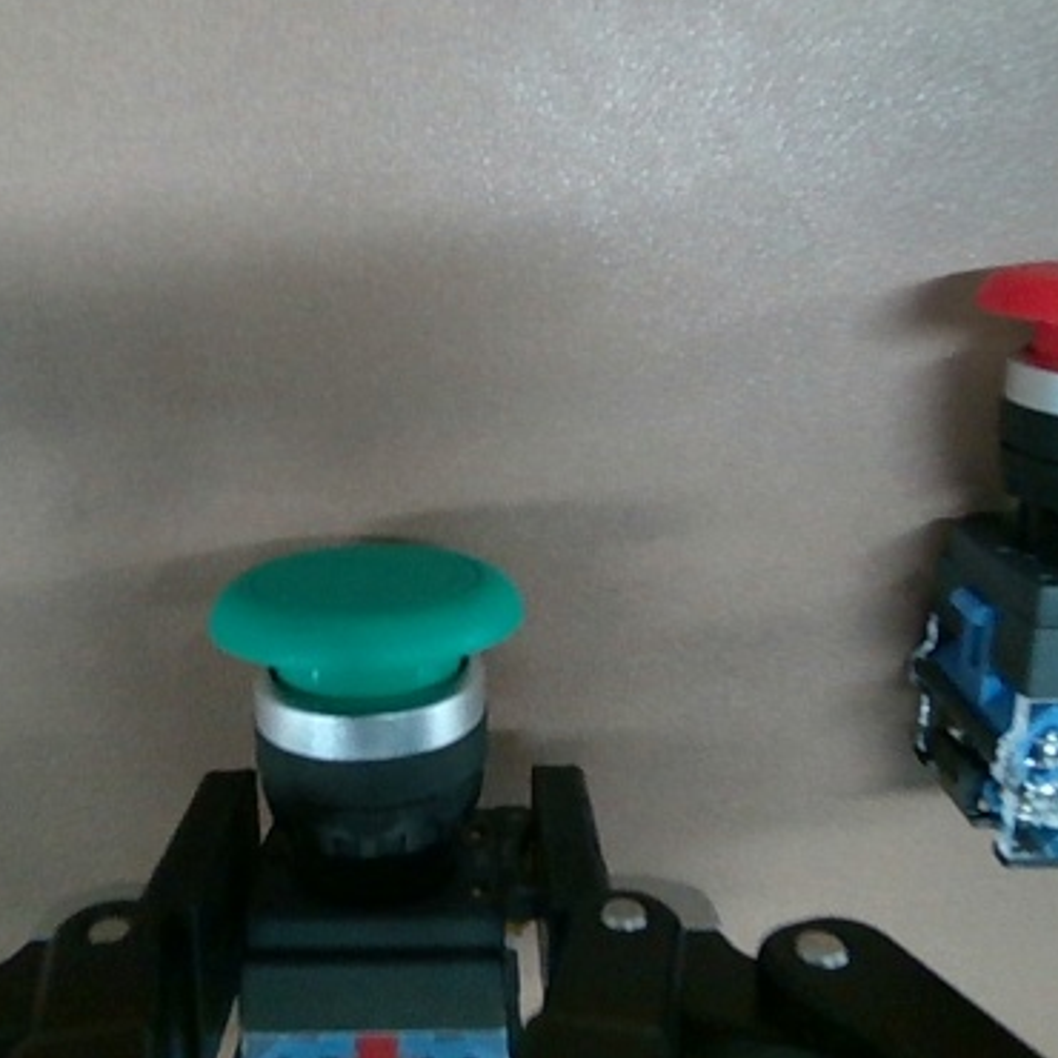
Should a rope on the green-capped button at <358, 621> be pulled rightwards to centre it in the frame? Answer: Yes
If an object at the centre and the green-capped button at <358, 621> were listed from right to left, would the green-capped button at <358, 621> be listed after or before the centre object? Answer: After
